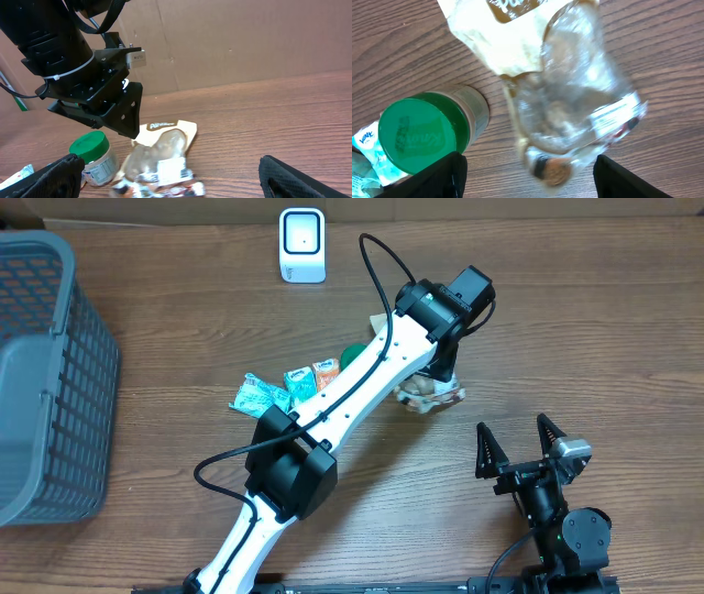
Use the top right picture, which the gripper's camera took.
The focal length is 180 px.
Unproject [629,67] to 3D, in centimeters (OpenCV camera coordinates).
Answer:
(10.8, -3.4, 19.1)

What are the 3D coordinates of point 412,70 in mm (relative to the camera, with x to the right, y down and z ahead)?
(-142, -35, 217)

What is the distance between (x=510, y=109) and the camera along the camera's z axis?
0.213m

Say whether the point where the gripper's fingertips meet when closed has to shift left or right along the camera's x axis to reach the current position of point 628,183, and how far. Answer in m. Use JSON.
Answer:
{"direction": "right", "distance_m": 0.038}

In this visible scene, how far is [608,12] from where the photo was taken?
18.3 cm

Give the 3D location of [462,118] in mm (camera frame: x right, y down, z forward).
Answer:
(-55, 16, 148)

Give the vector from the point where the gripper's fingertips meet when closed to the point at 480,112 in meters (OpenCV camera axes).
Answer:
(-0.049, -0.020, 0.092)

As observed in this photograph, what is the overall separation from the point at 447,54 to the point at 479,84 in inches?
2.01

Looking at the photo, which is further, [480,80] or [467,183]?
[467,183]

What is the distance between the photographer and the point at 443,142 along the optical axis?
13.7 centimetres

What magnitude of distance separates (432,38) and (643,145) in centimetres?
27.4

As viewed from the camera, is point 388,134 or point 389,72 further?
point 389,72

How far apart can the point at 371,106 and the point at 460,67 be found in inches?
5.37

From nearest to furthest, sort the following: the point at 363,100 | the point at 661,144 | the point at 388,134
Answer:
the point at 388,134, the point at 661,144, the point at 363,100

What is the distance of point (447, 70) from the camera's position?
0.212 meters

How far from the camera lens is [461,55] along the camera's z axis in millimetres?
207

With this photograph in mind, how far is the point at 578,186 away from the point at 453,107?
0.179 meters

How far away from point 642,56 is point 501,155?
0.650ft

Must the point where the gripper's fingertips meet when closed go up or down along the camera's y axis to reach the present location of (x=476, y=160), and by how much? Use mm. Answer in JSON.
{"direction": "down", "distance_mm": 45}

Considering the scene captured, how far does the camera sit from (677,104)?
193 millimetres

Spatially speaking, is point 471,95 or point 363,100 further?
point 363,100

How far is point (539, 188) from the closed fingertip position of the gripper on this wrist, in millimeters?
158

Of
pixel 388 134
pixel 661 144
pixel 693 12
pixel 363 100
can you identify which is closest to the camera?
pixel 388 134

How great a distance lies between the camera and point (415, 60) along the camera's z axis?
0.701 feet

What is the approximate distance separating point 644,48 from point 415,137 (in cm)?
23.0

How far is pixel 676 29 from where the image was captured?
0.588ft

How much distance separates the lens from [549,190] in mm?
229
